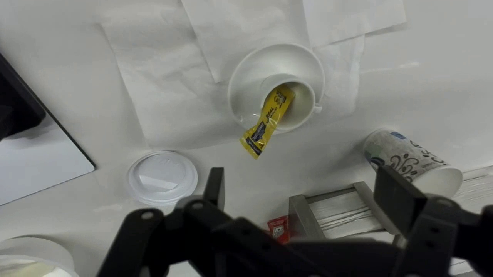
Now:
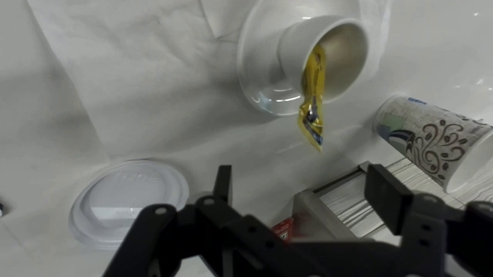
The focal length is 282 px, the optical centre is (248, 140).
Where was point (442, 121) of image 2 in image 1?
[406, 155]
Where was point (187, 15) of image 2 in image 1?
[198, 70]
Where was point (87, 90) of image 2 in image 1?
[141, 108]
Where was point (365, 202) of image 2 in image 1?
[351, 213]
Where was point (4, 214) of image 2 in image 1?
[95, 169]
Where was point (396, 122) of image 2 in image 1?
[375, 150]
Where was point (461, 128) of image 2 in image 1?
[417, 162]
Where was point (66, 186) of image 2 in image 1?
[126, 159]
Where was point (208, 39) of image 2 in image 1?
[211, 83]
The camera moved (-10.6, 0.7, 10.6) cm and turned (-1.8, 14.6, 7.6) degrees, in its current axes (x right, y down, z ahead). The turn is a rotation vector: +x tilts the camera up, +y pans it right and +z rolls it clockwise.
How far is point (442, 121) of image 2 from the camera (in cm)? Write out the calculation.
In image 1: (406, 155)
Lens distortion: small
With the camera's turn undone = (406, 155) rotated by (1.8, -14.6, -7.6) degrees = (322, 131)
Disparity in x = 322 − 442 = -120 px
Pixels from centre = 322 − 248 = 74 px
Depth = (focal length × move right − pixels from centre × move ahead) ÷ disparity = (282 × (-10.6) − 74 × 10.6) ÷ (-120) = (-2989.2 − 784.4) ÷ (-120) = -3773.6 ÷ (-120) = 31.4 cm
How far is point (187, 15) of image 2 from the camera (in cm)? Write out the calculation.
In image 1: (198, 70)
Lens distortion: small
With the camera's turn undone = (198, 70) rotated by (1.8, -14.6, -7.6) degrees = (107, 67)
Disparity in x = 107 − 187 = -80 px
Pixels from centre = 107 − 248 = -141 px
Depth = (focal length × move right − pixels from centre × move ahead) ÷ disparity = (282 × (-10.6) − (-141) × 10.6) ÷ (-80) = (-2989.2 − (-1494.6)) ÷ (-80) = -1494.6 ÷ (-80) = 18.7 cm
